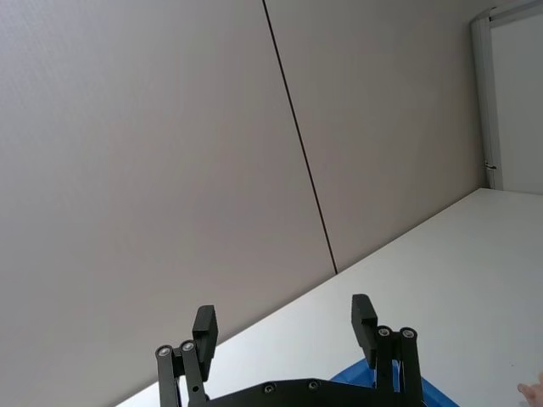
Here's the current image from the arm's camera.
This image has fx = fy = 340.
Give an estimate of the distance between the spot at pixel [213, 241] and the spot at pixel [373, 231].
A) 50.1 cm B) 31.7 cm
B
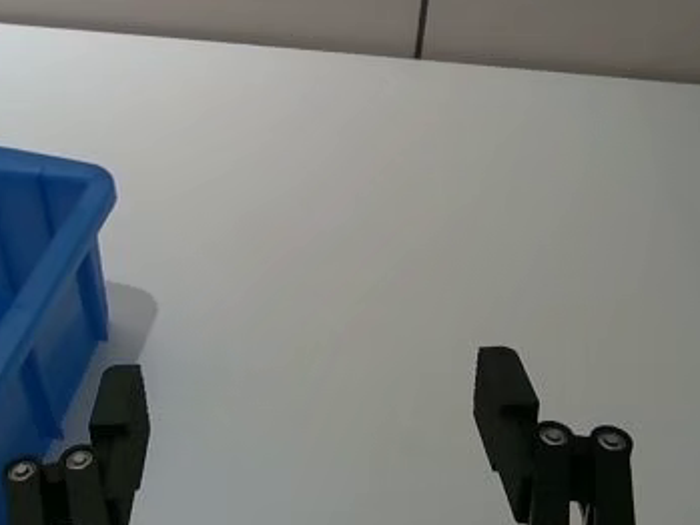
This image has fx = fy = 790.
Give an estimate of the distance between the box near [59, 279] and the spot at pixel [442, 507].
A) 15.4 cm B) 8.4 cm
A
